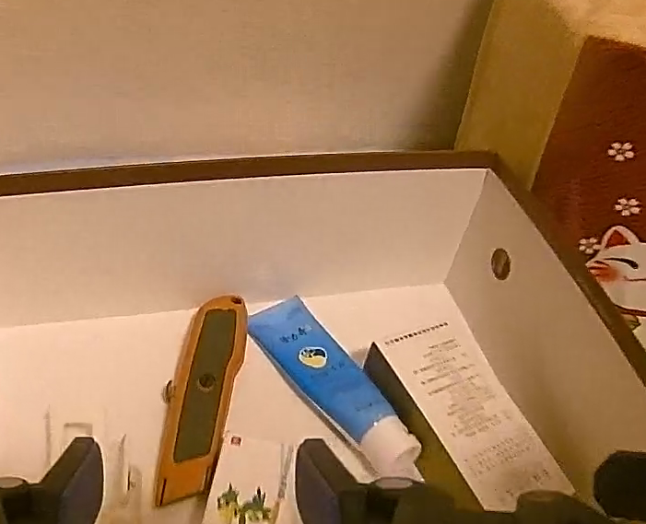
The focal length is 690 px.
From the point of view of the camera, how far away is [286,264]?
435 millimetres

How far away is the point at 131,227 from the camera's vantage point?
372mm

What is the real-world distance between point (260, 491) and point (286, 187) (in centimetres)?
16.9

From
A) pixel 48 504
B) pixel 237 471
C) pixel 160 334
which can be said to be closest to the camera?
pixel 48 504

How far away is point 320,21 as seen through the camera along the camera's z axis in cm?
52.8

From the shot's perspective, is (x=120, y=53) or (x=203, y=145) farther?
(x=203, y=145)

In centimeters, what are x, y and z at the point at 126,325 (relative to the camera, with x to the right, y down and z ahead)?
(-12.2, 4.0, 41.6)

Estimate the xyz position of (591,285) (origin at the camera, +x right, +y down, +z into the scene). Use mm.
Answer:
(149, 11, 360)

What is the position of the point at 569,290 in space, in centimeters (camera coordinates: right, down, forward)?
(14.1, 1.5, 37.3)

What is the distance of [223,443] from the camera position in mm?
344

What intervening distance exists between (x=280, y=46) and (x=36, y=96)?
19.7 centimetres

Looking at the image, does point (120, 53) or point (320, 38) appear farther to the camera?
point (320, 38)

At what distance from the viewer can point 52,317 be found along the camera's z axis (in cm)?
40.1

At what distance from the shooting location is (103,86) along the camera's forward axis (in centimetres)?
50.4

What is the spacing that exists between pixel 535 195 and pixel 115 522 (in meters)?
0.31

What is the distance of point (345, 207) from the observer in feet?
1.37

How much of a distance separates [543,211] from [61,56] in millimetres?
358

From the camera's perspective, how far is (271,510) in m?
0.32

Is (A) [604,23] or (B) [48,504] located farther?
(A) [604,23]

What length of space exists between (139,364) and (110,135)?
0.738ft

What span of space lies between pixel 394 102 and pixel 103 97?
25.4cm

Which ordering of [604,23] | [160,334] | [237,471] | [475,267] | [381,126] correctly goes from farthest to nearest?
1. [381,126]
2. [475,267]
3. [160,334]
4. [604,23]
5. [237,471]

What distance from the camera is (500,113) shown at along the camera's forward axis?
0.48m
